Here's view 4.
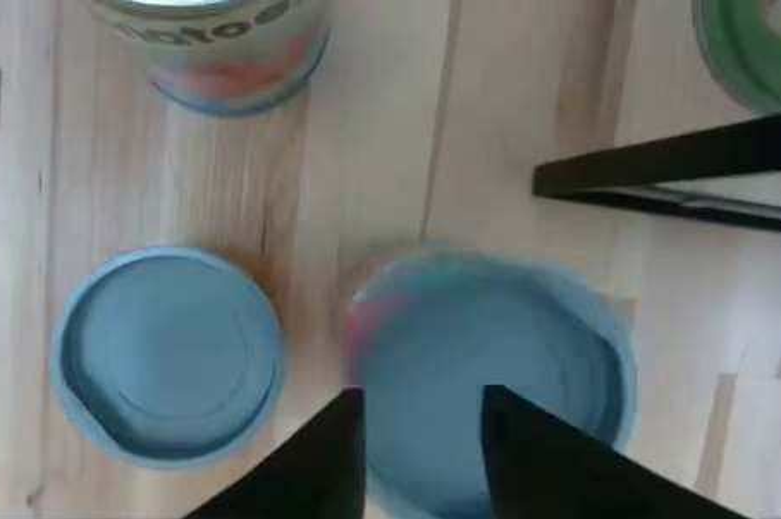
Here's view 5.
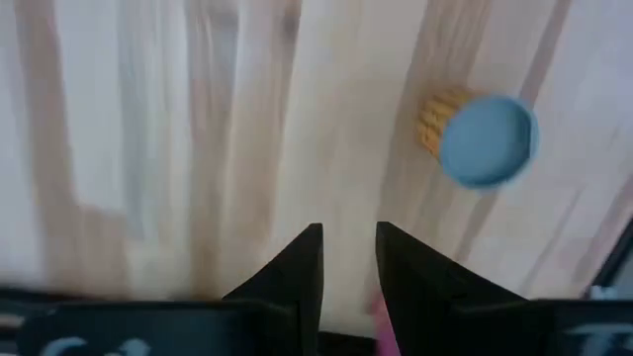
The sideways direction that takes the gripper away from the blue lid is left.
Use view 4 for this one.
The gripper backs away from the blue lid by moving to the right.
